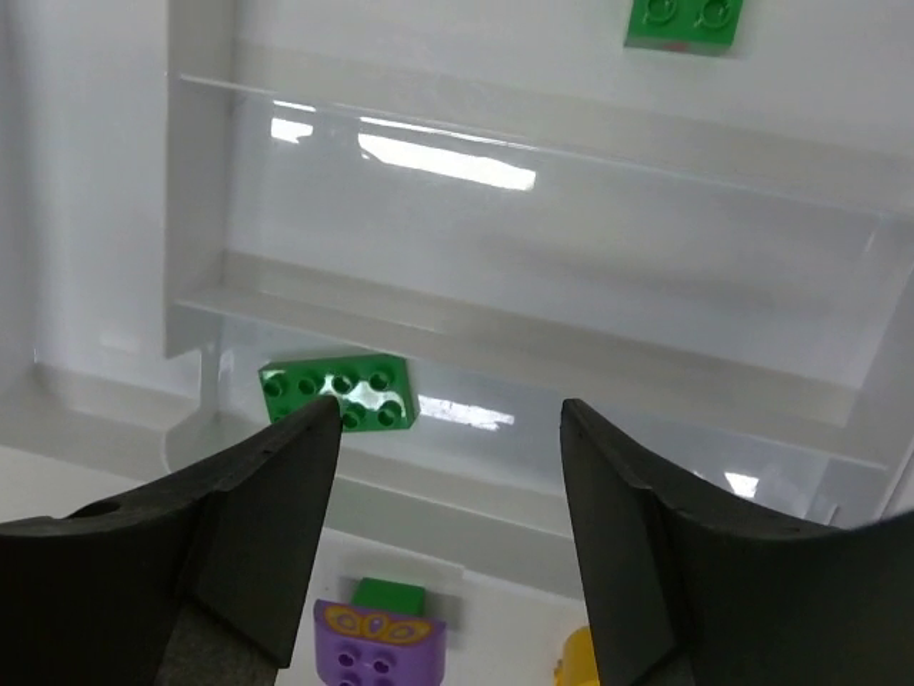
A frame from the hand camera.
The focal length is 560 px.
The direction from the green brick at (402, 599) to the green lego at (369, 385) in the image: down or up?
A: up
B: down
A: up
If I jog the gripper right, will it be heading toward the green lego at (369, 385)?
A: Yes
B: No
B: No
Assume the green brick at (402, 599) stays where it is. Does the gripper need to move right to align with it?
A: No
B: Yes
A: No
